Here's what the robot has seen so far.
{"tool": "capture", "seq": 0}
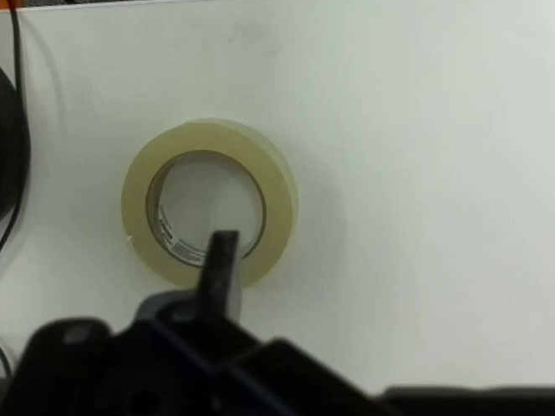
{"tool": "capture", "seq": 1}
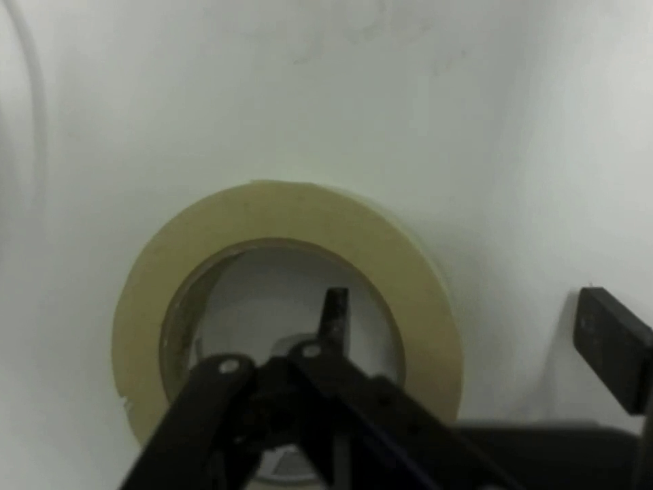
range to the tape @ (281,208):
14.4 cm
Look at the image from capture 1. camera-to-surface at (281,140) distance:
17.2 cm
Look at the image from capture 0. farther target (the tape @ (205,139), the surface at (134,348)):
the tape @ (205,139)
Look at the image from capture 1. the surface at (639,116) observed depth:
14.3 cm
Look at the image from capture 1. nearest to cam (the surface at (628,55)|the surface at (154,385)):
the surface at (628,55)
